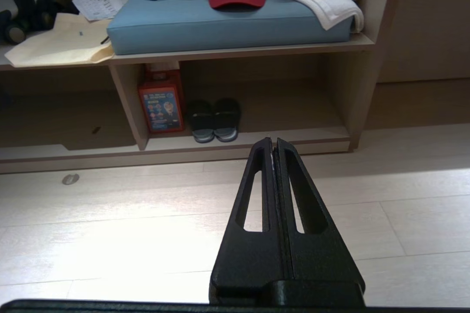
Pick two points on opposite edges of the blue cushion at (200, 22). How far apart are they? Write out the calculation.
True span ≈ 58.8 cm
Edge pixels: (107, 28), (314, 16)
Span in pixels = √((314 - 107)² + (28 - 16)²) = 207 px
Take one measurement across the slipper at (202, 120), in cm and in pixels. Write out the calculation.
True span ≈ 9.8 cm
Edge pixels: (190, 124), (214, 118)
Span in pixels = √((214 - 190)² + (124 - 118)²) = 25 px
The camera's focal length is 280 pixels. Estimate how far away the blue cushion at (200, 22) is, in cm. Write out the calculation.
Distance from the camera = focal length · true span / span in pixels = 280 · 58.8 / 207 = 79.5 cm
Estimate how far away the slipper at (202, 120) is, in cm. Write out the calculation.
Distance from the camera = focal length · true span / span in pixels = 280 · 9.8 / 25 = 109.8 cm
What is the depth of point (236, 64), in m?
1.358
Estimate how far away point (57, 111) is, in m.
1.267
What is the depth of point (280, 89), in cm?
135.1
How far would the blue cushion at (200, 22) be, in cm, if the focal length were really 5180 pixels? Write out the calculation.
Distance from the camera = focal length · true span / span in pixels = 5180 · 58.8 / 207 = 1471.4 cm
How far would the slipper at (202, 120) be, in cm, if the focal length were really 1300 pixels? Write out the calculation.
Distance from the camera = focal length · true span / span in pixels = 1300 · 9.8 / 25 = 509.6 cm
